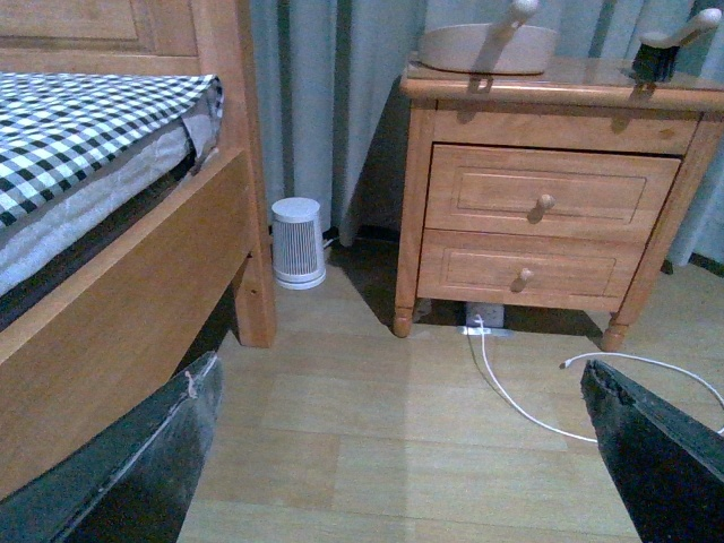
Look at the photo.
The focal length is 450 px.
lateral correction for the checked mattress located at (79, 125) = left
